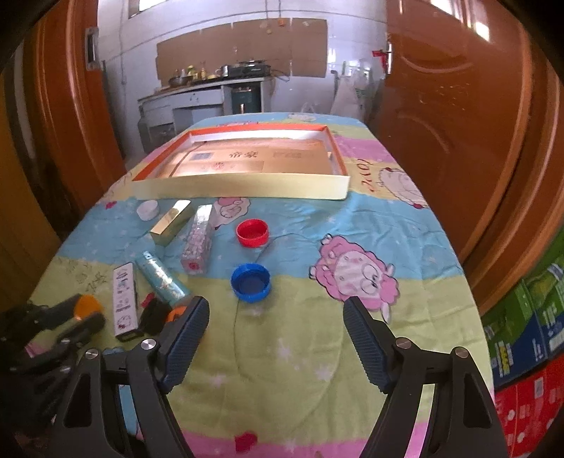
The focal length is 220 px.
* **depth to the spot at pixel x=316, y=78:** 161.4 centimeters
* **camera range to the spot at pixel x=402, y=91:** 64.1 centimeters
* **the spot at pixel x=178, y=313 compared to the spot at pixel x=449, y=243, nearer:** The spot at pixel x=178, y=313
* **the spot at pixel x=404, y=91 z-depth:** 61.9 centimeters
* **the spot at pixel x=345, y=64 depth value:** 149.7 centimeters
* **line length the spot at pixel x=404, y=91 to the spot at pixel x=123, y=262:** 102.9 centimeters
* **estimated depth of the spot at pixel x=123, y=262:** 19.2 centimeters
